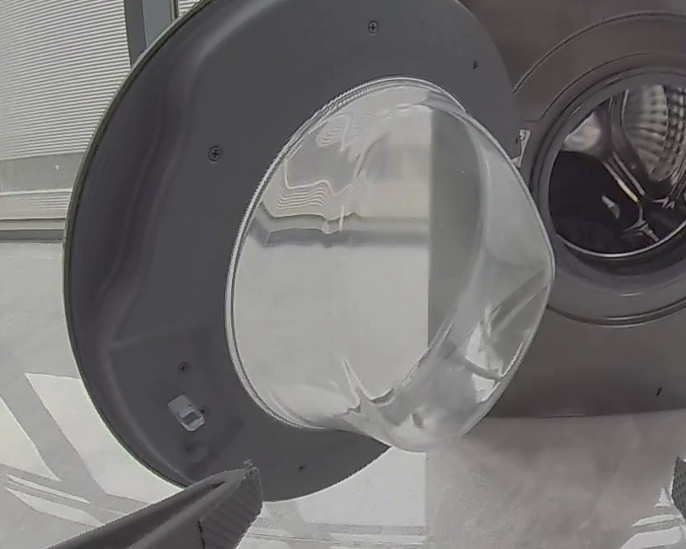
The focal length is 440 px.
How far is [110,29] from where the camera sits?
1.12 m

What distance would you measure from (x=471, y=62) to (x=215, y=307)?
276mm

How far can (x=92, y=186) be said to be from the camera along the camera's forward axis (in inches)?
8.14

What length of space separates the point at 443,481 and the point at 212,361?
54.5 cm

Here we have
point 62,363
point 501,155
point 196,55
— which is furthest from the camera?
point 62,363

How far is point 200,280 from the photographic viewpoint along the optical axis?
0.25 meters

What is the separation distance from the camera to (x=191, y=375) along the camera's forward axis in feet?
0.86

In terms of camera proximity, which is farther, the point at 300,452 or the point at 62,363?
the point at 62,363

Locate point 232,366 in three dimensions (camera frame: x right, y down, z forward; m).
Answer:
(-0.071, 0.058, 0.282)

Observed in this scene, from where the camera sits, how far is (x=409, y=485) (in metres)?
0.67

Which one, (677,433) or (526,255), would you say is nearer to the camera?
(526,255)

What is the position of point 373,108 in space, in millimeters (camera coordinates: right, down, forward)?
(17, -110, 281)

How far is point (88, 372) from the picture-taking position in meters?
0.23

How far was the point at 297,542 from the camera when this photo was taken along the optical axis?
0.61 meters

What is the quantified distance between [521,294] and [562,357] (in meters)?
0.34

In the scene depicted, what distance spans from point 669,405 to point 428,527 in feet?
1.68

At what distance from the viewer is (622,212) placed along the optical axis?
0.68 metres

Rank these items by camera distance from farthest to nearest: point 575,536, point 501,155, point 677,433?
point 677,433 → point 575,536 → point 501,155

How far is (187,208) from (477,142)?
0.23 metres

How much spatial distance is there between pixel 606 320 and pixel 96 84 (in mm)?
1476

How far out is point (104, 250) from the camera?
215mm

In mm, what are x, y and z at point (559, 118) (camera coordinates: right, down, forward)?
(252, -189, 462)

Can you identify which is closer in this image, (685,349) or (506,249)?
(506,249)
